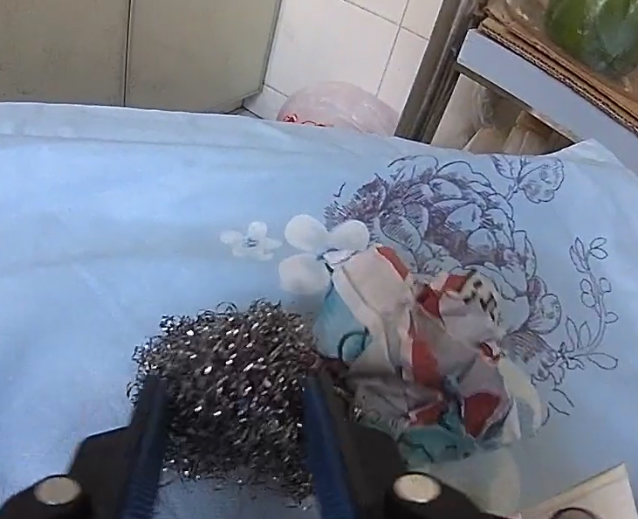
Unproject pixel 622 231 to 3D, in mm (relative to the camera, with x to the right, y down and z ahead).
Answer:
(181, -16, 283)

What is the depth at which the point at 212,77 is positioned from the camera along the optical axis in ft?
3.124

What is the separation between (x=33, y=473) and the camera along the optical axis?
0.417 feet

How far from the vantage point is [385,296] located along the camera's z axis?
147 mm

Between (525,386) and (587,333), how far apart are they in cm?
5.9

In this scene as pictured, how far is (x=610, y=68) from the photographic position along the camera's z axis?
1.261ft

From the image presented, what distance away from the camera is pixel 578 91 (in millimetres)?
393

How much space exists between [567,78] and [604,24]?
0.058 metres

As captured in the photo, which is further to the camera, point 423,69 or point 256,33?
point 256,33

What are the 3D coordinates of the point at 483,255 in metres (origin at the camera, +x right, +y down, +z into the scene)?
(0.079, -0.002, 0.248)

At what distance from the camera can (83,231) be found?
18.9cm

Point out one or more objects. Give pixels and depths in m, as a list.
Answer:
- scourer (235, 388): 0.116 m

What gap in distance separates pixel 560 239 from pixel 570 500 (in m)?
0.191

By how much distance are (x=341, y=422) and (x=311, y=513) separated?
0.064m

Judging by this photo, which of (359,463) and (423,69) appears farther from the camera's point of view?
(423,69)

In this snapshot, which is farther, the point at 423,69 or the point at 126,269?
the point at 423,69

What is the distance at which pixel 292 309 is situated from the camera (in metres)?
0.195

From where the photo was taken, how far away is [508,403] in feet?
0.483
